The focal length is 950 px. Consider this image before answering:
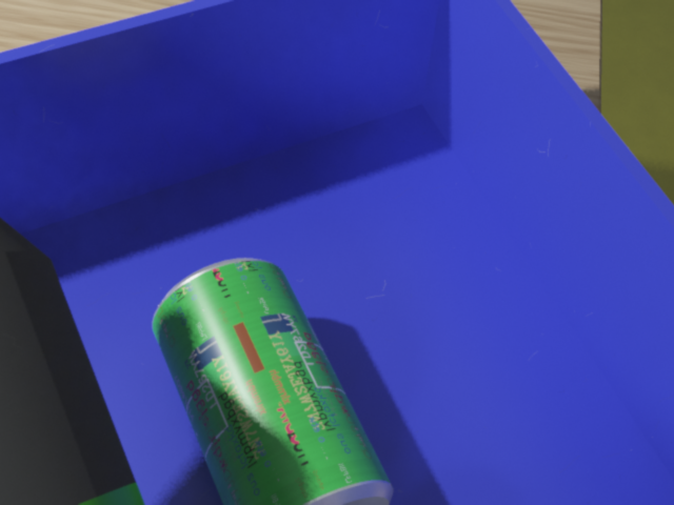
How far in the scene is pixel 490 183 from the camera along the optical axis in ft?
1.693

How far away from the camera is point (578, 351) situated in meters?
0.477

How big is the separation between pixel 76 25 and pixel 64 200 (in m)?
0.153

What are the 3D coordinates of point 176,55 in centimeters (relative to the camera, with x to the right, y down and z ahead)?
(-7.5, -9.3, 45.0)

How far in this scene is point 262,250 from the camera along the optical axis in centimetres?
50.3

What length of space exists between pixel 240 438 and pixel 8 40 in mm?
333

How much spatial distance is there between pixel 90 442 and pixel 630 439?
0.275m

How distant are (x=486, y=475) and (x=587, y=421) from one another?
0.058 meters

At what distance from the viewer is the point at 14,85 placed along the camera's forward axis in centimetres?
42.3

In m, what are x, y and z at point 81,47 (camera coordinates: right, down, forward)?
(-0.112, -0.090, 0.422)

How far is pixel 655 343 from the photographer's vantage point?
1.368ft

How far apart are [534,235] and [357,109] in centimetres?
12.7

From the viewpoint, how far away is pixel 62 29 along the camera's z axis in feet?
1.950

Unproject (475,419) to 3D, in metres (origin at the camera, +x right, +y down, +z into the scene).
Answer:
(0.066, 0.080, 0.454)

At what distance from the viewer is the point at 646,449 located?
44.9 centimetres

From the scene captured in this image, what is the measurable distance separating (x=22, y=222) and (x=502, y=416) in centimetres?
26.3

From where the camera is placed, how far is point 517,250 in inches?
20.06

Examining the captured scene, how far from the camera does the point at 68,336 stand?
295 mm
